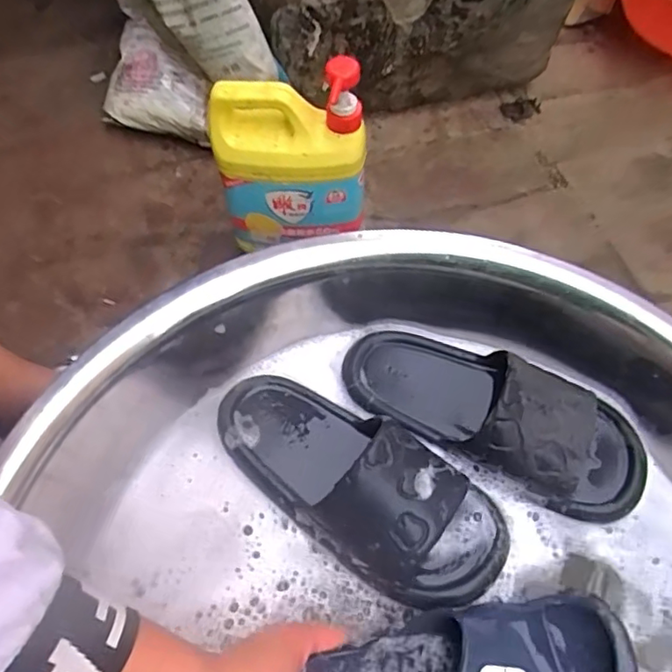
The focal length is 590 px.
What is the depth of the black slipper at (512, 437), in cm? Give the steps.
Edges: (353, 343), (641, 498)
Actual size parallel to the image plane ~ 27.7 cm
Apparent size = sqrt((641 - 353)**2 + (498 - 343)**2) = 327 px
Depth = focal length * actual size / apparent size = 590 * 27.7 / 327 = 50.0 cm
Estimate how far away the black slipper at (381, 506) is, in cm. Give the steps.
Edges: (232, 387), (487, 589)
Actual size parallel to the image plane ~ 26.8 cm
Apparent size = sqrt((487 - 232)**2 + (589 - 387)**2) = 325 px
Depth = focal length * actual size / apparent size = 590 * 26.8 / 325 = 48.7 cm
